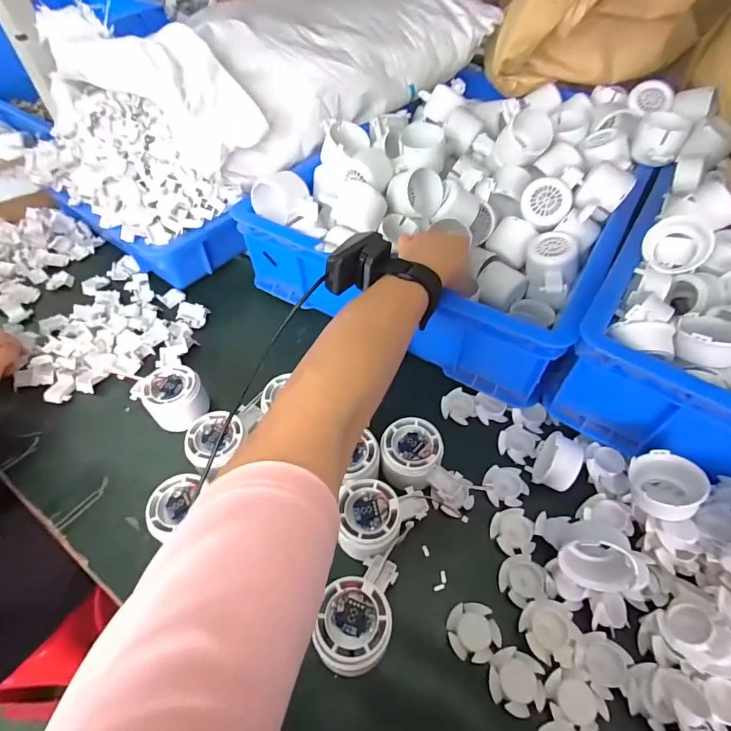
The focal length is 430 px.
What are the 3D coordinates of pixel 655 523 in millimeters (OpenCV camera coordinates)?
(242, 132, 356)

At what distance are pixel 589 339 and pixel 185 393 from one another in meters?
0.390

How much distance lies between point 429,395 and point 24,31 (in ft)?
2.571

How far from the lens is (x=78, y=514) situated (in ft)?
1.359

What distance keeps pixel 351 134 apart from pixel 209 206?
0.216 meters

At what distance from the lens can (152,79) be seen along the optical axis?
1.597 ft

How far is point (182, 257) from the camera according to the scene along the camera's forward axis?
22.67 inches

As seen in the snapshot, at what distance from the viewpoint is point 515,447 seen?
446mm

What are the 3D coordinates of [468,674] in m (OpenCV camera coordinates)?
(0.079, 0.237, 0.327)

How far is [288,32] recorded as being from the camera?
1.926 feet

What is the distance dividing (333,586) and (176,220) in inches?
19.19

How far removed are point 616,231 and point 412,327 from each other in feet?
1.032

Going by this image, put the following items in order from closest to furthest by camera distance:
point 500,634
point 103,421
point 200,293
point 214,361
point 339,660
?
point 339,660, point 500,634, point 103,421, point 214,361, point 200,293

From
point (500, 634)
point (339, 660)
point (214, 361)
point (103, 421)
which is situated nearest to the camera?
point (339, 660)

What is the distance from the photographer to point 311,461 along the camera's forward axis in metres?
0.217

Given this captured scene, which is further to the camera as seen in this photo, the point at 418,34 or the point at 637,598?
the point at 418,34

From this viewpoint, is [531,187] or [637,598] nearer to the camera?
[637,598]

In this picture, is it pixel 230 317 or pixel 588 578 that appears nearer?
pixel 588 578

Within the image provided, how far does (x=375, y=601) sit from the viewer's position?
0.319 m

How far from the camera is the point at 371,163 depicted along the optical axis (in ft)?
1.797

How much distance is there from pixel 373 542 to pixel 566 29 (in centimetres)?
67.3

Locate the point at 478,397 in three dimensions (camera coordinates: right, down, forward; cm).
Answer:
(12.7, 3.6, 48.0)

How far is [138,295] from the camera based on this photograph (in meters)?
0.598
